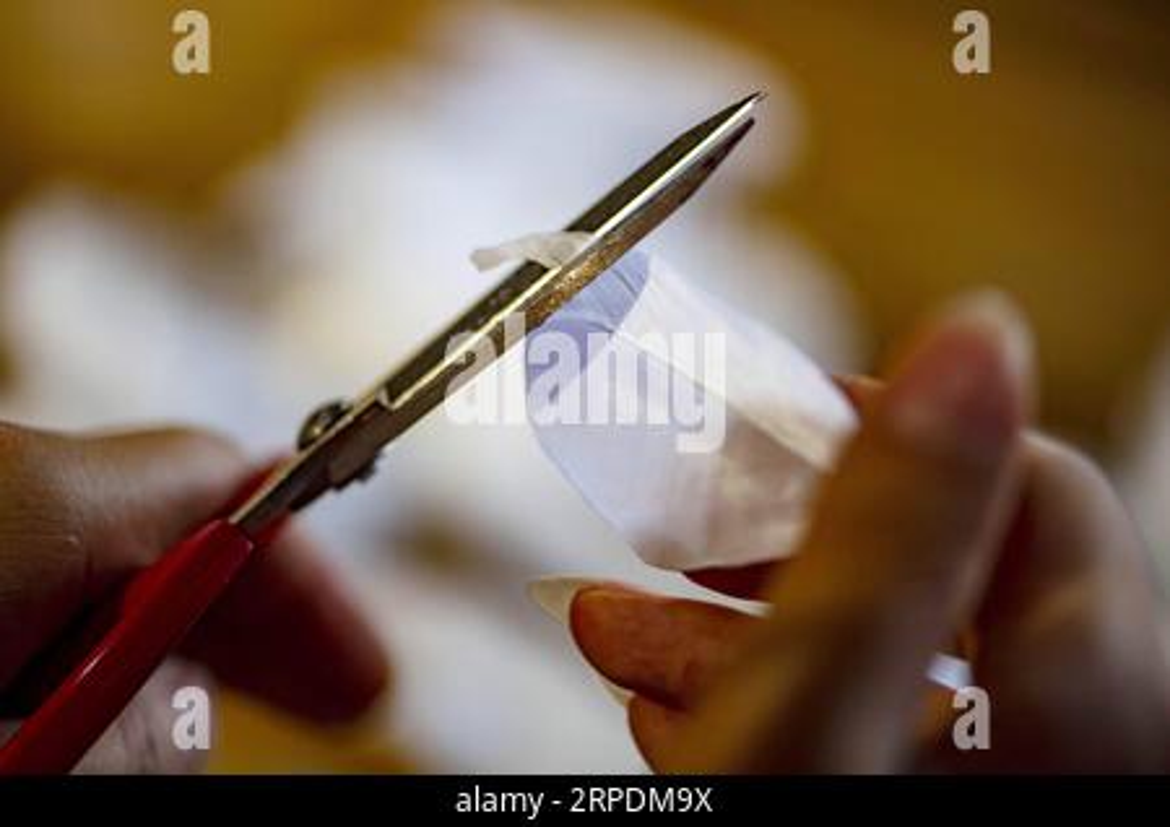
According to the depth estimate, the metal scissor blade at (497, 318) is 0.233 m from the camera.
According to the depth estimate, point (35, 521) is 0.268 m from the camera.
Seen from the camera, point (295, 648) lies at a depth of 0.317 m.
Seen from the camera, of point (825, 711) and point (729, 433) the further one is point (729, 433).
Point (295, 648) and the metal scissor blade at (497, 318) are 0.102 m apart.
